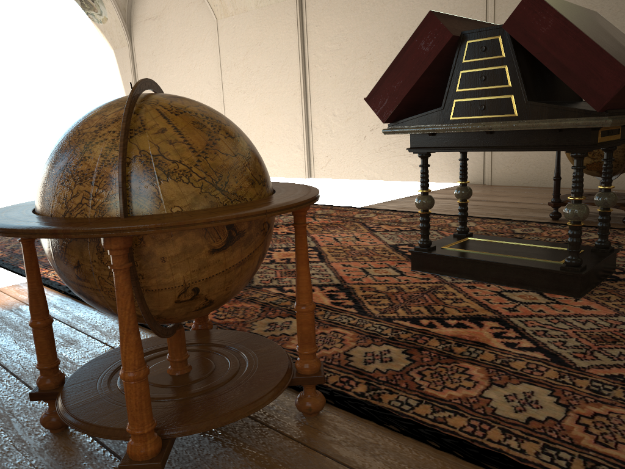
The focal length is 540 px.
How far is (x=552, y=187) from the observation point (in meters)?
9.29

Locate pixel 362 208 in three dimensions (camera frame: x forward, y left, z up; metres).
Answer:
(7.94, -0.74, 0.54)

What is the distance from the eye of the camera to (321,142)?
13.0 m

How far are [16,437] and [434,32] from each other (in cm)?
341

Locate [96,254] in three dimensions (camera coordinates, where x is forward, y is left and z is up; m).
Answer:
(1.77, 0.71, -0.03)

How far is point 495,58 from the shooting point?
140 inches

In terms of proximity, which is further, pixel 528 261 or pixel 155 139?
pixel 528 261

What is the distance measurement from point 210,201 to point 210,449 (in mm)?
1017

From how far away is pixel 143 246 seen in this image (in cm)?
176

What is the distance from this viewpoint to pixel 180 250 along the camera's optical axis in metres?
1.79

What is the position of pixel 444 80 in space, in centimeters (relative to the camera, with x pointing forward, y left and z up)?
(413, -101, 126)

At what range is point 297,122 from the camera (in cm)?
1326

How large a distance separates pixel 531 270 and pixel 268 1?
11.5 metres

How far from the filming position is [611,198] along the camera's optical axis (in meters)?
3.95

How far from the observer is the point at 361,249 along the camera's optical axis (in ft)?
17.5

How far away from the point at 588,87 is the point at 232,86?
12614 millimetres

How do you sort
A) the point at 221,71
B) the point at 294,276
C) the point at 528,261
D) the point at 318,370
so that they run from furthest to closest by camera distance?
the point at 221,71 → the point at 294,276 → the point at 528,261 → the point at 318,370

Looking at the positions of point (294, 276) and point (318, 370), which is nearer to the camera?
point (318, 370)

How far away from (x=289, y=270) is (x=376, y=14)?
27.4ft

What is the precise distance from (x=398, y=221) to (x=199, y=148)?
202 inches

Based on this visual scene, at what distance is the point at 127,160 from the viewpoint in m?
1.75

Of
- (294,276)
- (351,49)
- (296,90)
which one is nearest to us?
(294,276)

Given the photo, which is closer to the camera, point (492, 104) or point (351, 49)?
point (492, 104)
